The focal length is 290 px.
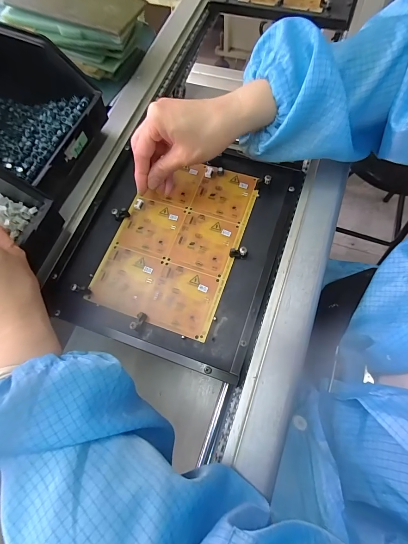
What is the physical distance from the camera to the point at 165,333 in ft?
0.98

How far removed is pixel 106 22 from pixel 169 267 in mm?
332

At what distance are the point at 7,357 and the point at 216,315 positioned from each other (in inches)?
7.14

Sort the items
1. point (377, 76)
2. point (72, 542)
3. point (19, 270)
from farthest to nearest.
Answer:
point (377, 76) → point (19, 270) → point (72, 542)

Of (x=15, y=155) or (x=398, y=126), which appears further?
(x=15, y=155)

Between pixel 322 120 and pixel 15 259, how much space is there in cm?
29.5

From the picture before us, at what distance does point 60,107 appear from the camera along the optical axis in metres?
0.35

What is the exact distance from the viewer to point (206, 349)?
290 millimetres

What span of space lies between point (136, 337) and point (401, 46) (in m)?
0.36

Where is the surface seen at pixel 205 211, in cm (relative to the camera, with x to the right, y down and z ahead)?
(0.2, -7.3, 34.6)

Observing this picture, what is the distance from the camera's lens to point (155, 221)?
0.35 metres

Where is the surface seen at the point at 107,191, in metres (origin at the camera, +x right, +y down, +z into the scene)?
(-0.122, -0.101, 0.361)

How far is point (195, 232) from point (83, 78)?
8.77 inches

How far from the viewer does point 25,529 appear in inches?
6.22

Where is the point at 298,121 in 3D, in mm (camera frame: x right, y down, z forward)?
(91, -144, 274)

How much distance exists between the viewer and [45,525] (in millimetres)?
154

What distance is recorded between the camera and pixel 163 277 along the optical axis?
0.32m

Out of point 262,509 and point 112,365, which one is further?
point 262,509

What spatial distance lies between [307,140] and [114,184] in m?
0.23

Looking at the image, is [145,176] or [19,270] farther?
[145,176]

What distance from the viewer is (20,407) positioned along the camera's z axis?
0.16 meters

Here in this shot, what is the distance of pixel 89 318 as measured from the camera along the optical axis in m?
0.31

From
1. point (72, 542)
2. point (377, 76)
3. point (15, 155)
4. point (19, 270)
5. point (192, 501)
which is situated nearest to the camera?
point (72, 542)
